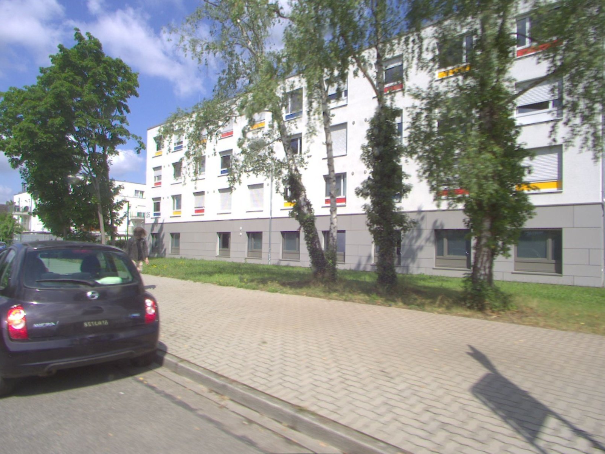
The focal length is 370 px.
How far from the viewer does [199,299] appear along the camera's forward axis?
899cm

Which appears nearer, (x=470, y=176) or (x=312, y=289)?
(x=470, y=176)

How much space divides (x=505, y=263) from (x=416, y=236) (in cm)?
413

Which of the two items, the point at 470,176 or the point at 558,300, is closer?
the point at 470,176

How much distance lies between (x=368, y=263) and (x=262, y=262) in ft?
27.1

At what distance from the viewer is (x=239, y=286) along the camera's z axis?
1110 cm

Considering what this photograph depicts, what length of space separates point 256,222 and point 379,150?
17254 millimetres

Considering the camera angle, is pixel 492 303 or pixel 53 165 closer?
pixel 492 303

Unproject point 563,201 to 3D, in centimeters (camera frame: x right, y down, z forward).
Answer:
(1032, -97, 1475)

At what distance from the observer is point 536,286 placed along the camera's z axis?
13.5 m

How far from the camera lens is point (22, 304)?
142 inches

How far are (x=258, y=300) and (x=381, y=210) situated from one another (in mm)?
3877

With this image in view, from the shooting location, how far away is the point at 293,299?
353 inches

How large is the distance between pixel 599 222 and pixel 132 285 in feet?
53.5

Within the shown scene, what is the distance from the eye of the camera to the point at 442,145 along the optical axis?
7347 mm

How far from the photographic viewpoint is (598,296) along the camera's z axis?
37.0 feet

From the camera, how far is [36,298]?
12.0 ft

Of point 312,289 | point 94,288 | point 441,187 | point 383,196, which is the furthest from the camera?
point 312,289

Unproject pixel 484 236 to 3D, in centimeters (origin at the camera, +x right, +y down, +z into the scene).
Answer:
(372, 18, 762)

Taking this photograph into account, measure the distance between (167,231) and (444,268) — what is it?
81.6ft

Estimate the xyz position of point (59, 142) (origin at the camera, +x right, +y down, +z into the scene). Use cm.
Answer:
(-1404, -467, 2153)

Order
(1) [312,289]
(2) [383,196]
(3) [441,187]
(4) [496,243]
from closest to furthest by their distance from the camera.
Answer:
(3) [441,187], (4) [496,243], (2) [383,196], (1) [312,289]

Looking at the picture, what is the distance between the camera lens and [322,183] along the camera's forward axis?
2252cm
